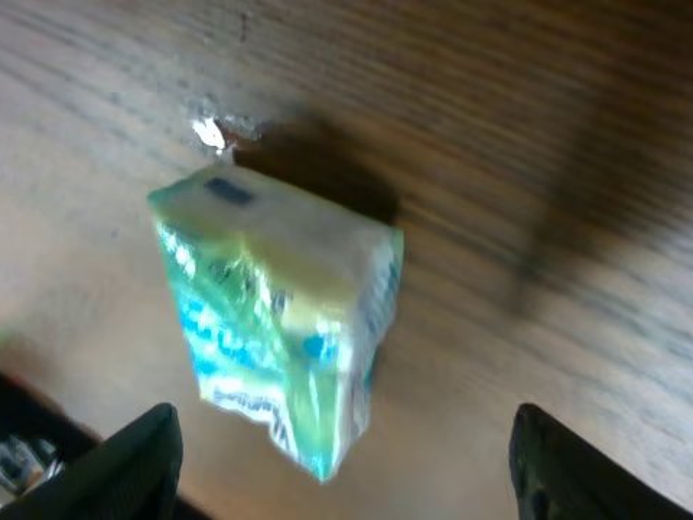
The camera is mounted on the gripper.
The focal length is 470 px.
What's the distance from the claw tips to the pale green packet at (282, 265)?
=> roughly 3.7 centimeters
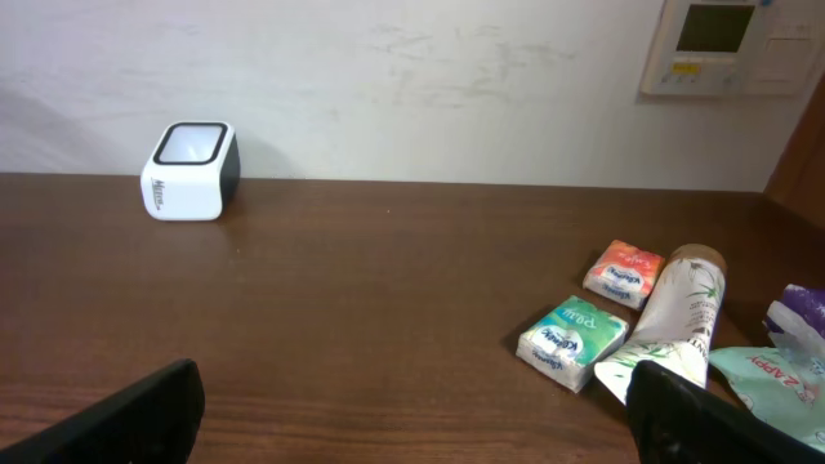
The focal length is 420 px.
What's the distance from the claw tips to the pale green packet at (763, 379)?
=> roughly 31.4 centimeters
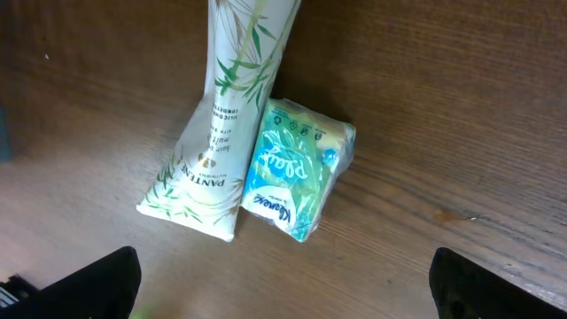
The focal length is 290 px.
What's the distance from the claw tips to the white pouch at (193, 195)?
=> roughly 10.8 centimeters
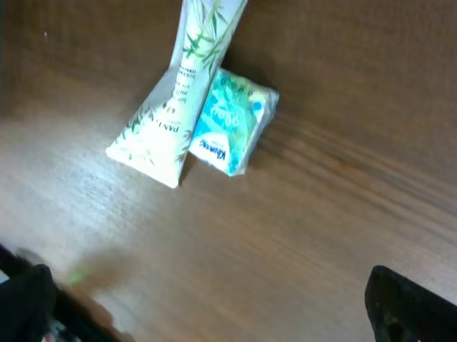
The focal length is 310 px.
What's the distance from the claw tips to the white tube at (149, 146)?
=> roughly 19.6 centimeters
